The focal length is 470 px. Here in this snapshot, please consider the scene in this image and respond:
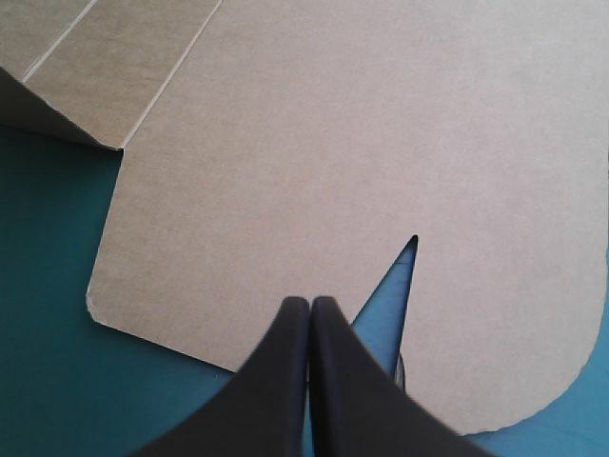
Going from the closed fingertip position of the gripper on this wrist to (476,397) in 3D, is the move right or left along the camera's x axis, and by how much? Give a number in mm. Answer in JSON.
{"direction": "right", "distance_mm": 79}

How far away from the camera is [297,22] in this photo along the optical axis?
1.116 feet

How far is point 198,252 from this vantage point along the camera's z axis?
0.254 m

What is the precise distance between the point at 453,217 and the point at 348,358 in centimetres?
19.6

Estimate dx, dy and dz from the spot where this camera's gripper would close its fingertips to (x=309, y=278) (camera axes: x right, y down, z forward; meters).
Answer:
(0.002, 0.006, 0.125)

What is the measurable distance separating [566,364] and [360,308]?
101mm

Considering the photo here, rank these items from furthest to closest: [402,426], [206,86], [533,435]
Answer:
[206,86] > [533,435] > [402,426]

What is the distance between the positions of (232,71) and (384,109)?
0.105m

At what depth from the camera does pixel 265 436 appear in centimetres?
6.3

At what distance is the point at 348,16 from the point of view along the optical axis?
350 mm

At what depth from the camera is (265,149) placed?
286 mm

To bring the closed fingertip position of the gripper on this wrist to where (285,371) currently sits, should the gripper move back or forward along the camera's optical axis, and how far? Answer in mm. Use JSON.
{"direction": "back", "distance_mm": 39}

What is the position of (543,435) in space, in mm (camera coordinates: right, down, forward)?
(109, 104, 215)

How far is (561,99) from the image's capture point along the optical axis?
0.998 feet

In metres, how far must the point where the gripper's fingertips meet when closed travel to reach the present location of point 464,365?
0.136

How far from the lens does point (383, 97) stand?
0.308m

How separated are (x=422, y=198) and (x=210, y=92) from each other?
151mm

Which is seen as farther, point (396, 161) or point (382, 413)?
point (396, 161)

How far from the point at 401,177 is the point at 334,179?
0.129 feet

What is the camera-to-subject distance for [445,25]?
34.5 centimetres

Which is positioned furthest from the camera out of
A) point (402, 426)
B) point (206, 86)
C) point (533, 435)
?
point (206, 86)

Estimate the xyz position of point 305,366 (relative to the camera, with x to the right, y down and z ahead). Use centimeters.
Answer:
(0.1, 3.2, 9.6)

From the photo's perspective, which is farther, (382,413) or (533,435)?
(533,435)

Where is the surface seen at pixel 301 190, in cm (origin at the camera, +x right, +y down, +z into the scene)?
(-0.1, -0.9, 27.2)

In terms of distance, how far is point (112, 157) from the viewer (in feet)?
0.937

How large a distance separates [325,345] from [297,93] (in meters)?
0.238
